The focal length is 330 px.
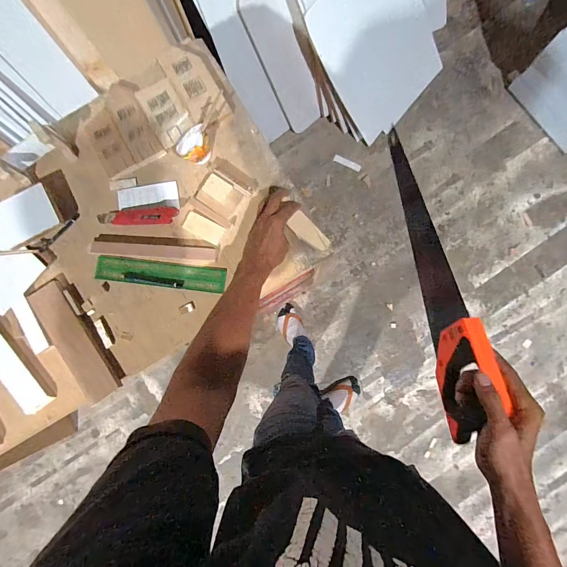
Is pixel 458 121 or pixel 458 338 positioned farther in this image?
pixel 458 121

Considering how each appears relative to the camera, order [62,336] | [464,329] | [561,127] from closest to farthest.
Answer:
[464,329], [62,336], [561,127]

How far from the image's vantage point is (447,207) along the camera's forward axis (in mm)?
1371

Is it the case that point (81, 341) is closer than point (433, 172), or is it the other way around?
point (81, 341)

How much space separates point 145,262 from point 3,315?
0.270 meters

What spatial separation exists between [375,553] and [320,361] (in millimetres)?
1117

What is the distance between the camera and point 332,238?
1396mm

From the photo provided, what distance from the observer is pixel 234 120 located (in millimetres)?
649

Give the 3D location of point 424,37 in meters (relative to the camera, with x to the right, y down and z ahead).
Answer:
(0.575, -1.003, 1.326)

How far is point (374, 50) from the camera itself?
4.115 feet

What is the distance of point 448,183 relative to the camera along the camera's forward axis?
1.368 m

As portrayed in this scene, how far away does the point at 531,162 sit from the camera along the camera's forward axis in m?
1.334

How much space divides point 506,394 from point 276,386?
65.9 cm

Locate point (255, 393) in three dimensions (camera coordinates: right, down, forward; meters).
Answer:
(-0.120, 0.468, 1.391)

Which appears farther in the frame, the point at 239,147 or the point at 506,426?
the point at 239,147

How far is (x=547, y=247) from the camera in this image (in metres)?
1.308

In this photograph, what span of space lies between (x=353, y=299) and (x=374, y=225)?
0.325m

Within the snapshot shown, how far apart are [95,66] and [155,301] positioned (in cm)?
86.2

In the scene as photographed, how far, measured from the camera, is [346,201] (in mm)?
1400

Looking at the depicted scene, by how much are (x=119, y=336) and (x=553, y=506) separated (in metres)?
1.684

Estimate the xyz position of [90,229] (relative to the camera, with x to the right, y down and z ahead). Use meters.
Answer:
(-0.376, -0.106, 0.634)

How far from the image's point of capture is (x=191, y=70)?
2.081ft

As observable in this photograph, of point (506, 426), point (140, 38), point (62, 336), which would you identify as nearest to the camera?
point (506, 426)
